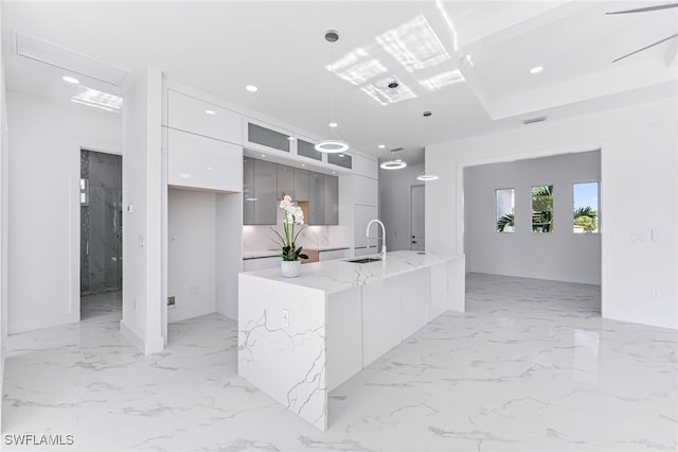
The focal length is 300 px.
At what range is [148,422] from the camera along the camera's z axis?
76.9 inches

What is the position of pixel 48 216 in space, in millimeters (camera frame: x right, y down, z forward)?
(-3713, -115, 3805)

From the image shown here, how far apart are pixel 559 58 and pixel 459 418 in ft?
12.2

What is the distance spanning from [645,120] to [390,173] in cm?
504

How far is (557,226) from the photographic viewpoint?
279 inches

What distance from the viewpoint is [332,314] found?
2.40 meters

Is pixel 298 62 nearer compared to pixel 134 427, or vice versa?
pixel 134 427

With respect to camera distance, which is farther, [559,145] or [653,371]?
[559,145]

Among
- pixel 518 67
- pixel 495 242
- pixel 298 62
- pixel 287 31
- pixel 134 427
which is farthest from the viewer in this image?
pixel 495 242

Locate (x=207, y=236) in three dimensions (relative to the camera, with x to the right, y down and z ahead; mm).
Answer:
(-1887, 144, 4262)

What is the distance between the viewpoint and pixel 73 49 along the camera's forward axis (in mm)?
2672

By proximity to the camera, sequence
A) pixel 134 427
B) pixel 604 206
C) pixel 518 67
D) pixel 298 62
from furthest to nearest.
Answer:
pixel 604 206 > pixel 518 67 > pixel 298 62 > pixel 134 427

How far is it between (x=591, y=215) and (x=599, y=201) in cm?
35

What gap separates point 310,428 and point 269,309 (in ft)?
2.72

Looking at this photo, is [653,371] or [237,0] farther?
[653,371]

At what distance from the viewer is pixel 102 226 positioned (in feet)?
19.1

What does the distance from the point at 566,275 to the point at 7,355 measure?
940 centimetres

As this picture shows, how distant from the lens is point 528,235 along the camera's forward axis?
746 centimetres

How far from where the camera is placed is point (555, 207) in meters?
7.10

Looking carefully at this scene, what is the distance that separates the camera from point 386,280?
121 inches

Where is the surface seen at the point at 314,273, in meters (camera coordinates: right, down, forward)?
(-0.22, 0.41, 2.60)

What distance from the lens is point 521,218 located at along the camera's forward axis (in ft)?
24.9

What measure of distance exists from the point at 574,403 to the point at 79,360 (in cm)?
424
